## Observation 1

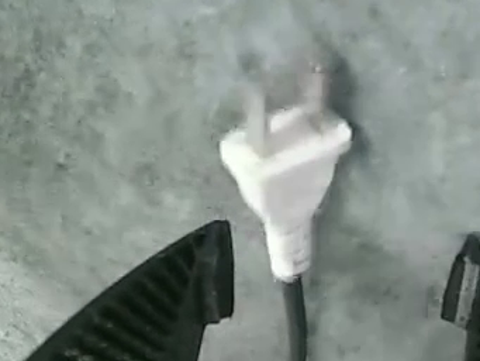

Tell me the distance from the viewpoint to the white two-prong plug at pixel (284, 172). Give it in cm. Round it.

13

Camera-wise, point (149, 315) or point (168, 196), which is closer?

point (149, 315)

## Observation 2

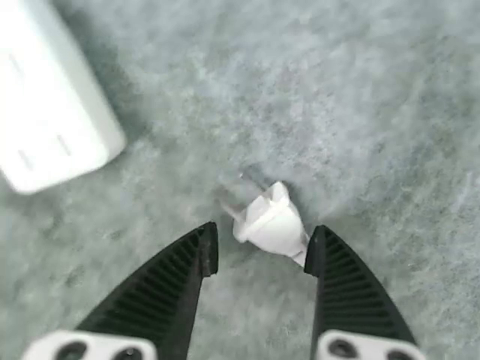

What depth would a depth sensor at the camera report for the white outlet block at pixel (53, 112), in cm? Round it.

9

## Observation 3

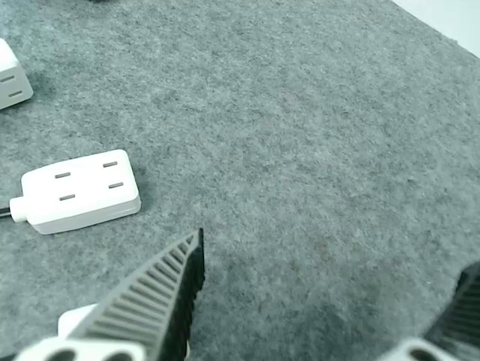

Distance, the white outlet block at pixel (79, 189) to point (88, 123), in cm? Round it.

6

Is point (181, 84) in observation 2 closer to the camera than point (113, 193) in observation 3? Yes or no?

Yes.

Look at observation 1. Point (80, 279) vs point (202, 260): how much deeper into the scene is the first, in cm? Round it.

10

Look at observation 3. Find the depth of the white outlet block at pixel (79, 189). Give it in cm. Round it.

16

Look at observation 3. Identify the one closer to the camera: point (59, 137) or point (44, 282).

point (44, 282)

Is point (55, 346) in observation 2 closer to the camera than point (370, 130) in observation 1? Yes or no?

Yes.

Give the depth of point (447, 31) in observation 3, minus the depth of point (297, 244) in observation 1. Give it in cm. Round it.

23

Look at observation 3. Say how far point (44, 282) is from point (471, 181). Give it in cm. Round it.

30

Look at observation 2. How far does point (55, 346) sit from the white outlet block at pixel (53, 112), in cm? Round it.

6

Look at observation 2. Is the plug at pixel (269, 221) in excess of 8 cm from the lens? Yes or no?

Yes.

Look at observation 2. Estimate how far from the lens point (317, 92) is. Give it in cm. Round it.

12

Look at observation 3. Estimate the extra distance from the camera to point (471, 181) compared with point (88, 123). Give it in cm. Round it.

7

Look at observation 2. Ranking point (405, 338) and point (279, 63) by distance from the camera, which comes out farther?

point (279, 63)

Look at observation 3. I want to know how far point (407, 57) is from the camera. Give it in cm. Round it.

33

